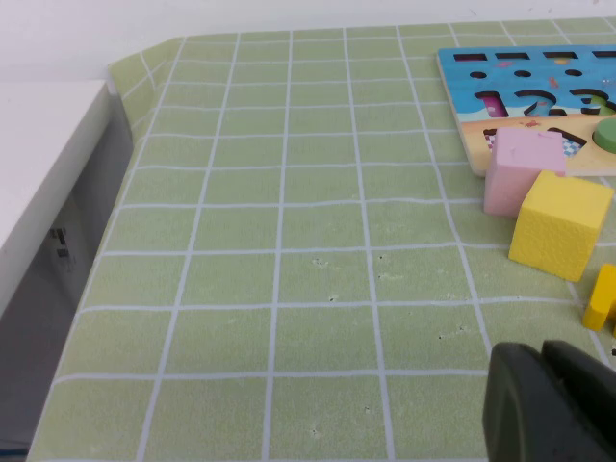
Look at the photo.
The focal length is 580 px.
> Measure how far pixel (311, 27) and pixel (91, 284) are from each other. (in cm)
About 37.5 cm.
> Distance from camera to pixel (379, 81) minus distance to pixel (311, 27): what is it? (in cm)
-9.7 cm.
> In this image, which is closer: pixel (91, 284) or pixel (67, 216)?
I'd say pixel (91, 284).
